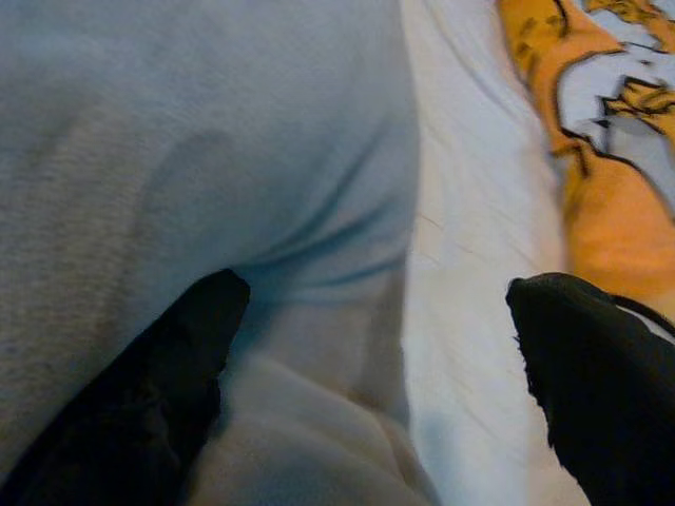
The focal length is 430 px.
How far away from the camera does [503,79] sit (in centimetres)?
39.0

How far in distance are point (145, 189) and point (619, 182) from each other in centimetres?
30.2

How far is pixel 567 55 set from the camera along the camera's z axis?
37.5cm

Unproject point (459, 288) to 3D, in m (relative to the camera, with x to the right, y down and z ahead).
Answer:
(0.072, 0.023, 0.249)

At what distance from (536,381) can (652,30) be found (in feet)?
2.001

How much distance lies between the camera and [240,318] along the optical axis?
0.084 metres

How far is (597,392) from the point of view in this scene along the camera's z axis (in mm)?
71

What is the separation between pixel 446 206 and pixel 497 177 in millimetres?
59

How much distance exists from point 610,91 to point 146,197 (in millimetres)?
396

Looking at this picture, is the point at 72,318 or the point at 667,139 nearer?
the point at 72,318

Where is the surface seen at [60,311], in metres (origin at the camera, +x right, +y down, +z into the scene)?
(-0.039, 0.009, 0.060)

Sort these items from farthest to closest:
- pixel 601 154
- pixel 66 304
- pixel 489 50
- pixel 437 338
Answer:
1. pixel 489 50
2. pixel 601 154
3. pixel 437 338
4. pixel 66 304

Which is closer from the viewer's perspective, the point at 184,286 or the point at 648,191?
the point at 184,286

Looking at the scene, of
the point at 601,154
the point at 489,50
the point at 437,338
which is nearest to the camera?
the point at 437,338

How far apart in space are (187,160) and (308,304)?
0.322 ft

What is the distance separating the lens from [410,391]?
0.207m

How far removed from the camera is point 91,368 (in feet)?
0.201

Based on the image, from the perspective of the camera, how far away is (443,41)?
0.403 metres

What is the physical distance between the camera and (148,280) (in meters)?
0.067

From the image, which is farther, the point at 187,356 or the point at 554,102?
the point at 554,102

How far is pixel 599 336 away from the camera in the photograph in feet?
0.237

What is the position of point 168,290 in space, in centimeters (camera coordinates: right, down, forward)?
(-2.7, 0.7, 6.9)

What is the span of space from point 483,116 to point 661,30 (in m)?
0.353
